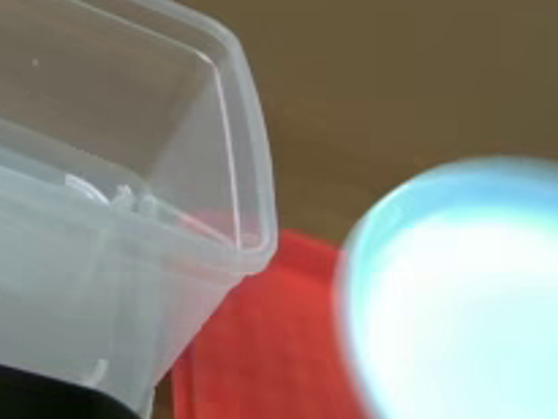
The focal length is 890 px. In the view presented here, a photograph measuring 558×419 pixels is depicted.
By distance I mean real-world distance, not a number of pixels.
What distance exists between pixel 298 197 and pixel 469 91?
199 millimetres

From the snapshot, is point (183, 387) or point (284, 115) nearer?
point (183, 387)

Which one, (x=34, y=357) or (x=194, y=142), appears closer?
(x=34, y=357)

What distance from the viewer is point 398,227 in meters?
0.343

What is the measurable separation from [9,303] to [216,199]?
91 millimetres

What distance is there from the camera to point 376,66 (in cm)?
65.4

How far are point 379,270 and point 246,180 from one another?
0.196 ft

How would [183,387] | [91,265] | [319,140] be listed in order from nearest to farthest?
[91,265], [183,387], [319,140]

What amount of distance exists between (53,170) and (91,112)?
3.5cm

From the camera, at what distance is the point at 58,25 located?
393mm

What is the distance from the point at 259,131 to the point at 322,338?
13.8 cm

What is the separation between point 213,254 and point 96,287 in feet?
0.129

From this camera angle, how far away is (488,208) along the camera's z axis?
1.230ft

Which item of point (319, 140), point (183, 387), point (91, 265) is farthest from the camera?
point (319, 140)

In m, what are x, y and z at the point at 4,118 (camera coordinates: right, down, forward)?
(-0.135, -0.044, 0.418)

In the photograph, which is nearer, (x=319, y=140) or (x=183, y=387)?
(x=183, y=387)

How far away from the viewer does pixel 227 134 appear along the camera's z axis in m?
0.346

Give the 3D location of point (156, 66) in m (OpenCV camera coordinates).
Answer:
(-0.058, -0.067, 0.408)

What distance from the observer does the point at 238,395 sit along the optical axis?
14.71 inches

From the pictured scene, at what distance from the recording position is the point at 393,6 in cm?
62.8

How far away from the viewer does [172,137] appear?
0.421 meters

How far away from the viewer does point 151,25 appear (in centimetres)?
39.7

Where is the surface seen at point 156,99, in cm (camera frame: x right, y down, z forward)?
(-5.9, -5.3, 41.8)
